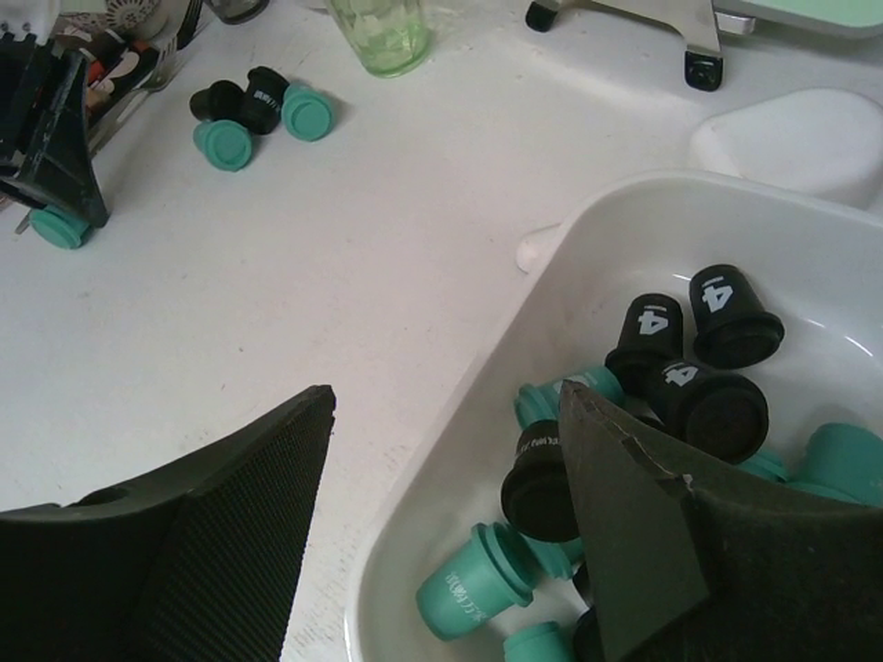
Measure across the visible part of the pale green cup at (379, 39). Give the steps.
Actual span ≈ 6.5 cm
Opposite edges: (346, 39), (431, 39)
Span in the image = 431 − 346 = 85 px
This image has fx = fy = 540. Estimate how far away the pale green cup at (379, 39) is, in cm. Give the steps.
Depth = focal length × actual span / span in the image = 540 × 6.5 / 85 = 41.3 cm
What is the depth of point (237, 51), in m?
0.492
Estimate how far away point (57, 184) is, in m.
0.375
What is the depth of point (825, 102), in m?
0.259
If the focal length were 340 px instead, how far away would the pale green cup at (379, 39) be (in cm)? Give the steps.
Depth = focal length × actual span / span in the image = 340 × 6.5 / 85 = 26.0 cm
